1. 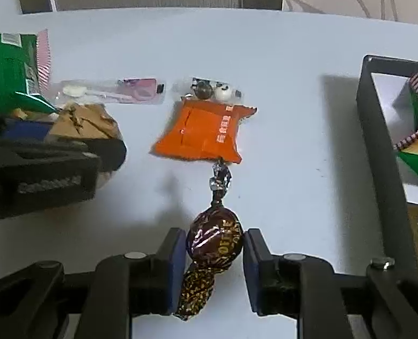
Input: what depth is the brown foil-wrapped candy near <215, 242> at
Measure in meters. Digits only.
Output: 0.141
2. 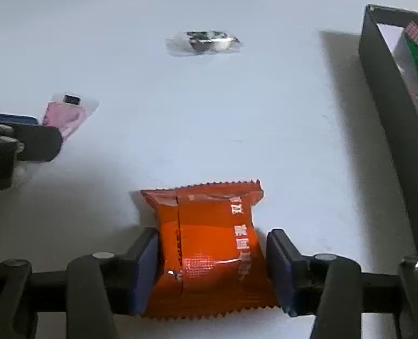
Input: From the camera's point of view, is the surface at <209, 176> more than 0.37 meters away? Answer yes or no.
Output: no
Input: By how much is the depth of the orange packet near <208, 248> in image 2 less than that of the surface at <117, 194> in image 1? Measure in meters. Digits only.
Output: 0.108
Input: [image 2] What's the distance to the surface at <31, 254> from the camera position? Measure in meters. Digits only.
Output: 0.171
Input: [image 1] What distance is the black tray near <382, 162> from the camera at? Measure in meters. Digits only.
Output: 0.223
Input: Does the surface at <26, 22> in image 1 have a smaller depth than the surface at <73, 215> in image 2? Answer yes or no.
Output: no
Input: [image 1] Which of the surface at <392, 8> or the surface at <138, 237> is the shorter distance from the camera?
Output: surface at <138, 237>
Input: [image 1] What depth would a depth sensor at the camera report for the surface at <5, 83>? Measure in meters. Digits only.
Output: 0.238
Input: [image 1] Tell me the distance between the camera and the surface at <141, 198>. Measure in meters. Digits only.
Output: 0.240
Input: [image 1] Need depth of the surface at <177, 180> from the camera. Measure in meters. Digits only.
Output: 0.249
